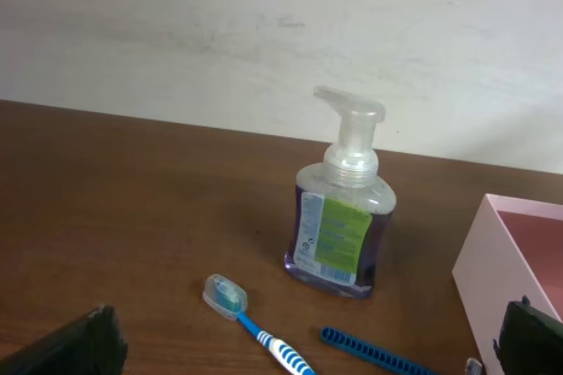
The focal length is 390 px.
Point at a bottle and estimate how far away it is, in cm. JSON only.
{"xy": [346, 199], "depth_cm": 29.1}
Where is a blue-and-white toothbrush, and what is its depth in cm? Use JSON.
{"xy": [223, 293], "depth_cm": 30.1}
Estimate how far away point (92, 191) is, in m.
0.427
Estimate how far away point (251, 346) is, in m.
0.285
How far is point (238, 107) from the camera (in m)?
0.608
